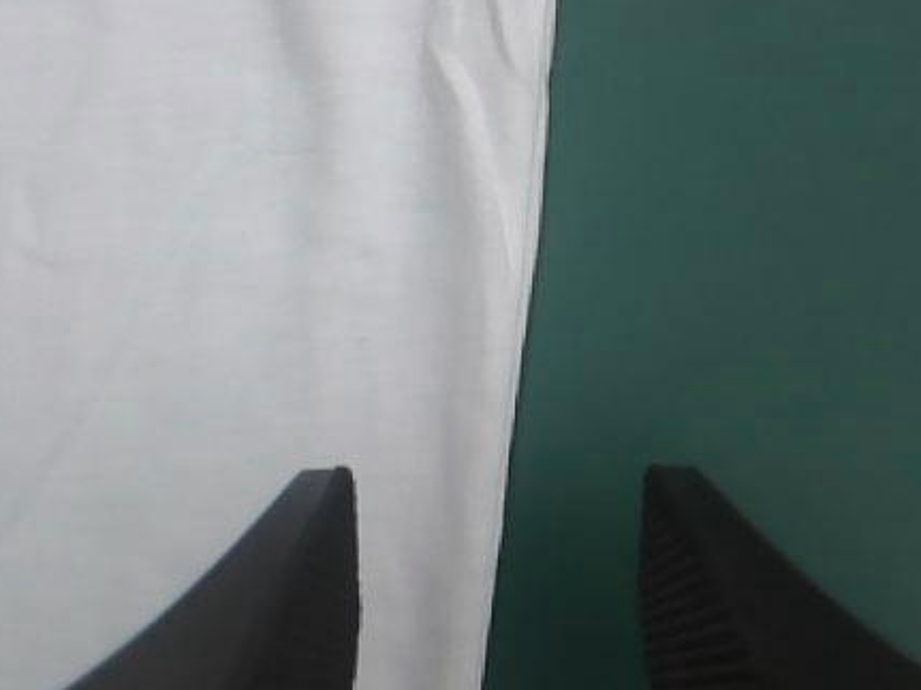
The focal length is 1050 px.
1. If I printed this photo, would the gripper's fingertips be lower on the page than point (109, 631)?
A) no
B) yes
A
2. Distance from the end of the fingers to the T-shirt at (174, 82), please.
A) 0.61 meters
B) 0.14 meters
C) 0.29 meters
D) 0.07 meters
B
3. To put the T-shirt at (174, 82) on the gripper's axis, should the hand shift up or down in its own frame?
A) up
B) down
A
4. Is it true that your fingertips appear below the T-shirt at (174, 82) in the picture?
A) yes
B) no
A
